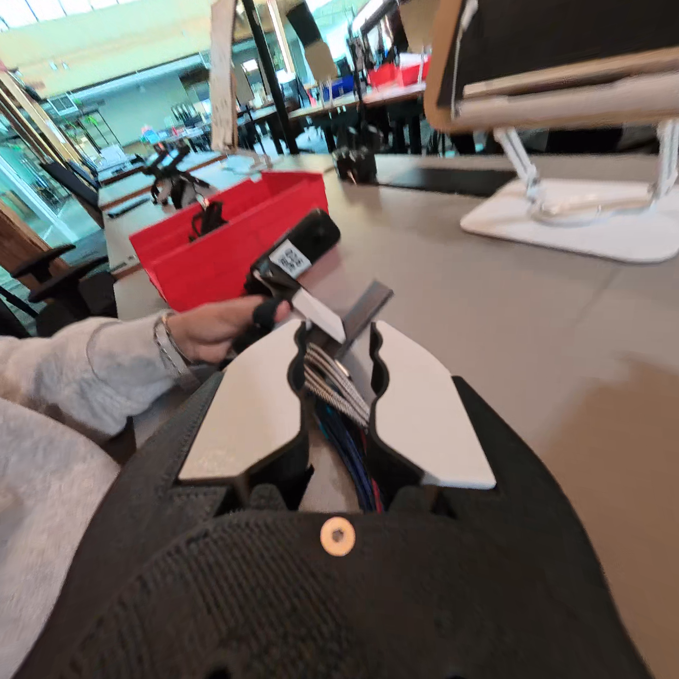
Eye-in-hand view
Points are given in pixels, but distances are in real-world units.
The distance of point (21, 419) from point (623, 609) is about 42.5 centimeters.
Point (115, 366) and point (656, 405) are 44.7 centimeters apart.
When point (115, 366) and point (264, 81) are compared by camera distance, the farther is point (264, 81).
